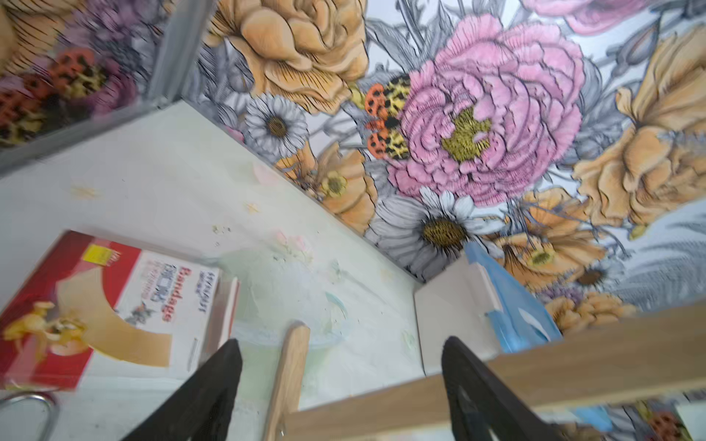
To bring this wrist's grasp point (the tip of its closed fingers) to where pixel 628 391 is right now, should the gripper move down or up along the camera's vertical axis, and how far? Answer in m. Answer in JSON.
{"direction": "down", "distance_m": 0.025}

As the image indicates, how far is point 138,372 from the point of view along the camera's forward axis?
7.63 inches

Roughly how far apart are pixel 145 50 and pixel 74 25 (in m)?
0.11

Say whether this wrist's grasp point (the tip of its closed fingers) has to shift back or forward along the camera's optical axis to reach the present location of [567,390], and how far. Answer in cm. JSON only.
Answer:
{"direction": "forward", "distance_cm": 2.9}

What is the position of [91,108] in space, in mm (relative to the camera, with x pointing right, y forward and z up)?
(-347, 337, 134)

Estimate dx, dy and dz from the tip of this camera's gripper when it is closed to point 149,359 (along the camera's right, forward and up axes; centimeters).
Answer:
(-16.0, 10.6, -6.1)

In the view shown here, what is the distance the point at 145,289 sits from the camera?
22.4cm

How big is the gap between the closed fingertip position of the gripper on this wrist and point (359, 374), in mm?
334

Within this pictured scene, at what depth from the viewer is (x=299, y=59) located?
432 mm

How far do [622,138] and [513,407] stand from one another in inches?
24.73

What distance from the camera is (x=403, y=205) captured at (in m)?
0.58

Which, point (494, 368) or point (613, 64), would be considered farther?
point (613, 64)

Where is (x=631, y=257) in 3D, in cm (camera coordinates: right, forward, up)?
(68.0, 58.9, -9.8)

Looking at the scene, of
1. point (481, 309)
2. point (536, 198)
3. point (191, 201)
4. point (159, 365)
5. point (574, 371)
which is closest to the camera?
point (574, 371)

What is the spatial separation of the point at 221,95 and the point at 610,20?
64.3cm

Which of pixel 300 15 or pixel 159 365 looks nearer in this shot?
pixel 159 365

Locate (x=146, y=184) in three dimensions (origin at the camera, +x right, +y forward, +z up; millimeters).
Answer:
(-258, 322, 35)

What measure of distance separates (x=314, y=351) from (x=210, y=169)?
1.018 feet

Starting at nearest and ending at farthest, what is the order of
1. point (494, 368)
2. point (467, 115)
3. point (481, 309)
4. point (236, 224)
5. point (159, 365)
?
point (494, 368), point (159, 365), point (236, 224), point (481, 309), point (467, 115)

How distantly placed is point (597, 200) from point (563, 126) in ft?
0.64

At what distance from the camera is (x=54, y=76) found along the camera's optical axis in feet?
0.89

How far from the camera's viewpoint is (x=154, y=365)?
0.663 feet

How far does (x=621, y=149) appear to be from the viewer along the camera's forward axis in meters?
0.46

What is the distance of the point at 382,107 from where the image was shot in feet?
1.53

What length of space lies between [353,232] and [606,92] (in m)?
0.51

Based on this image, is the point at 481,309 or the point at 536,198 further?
the point at 536,198

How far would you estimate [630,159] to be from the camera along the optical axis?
0.47 meters
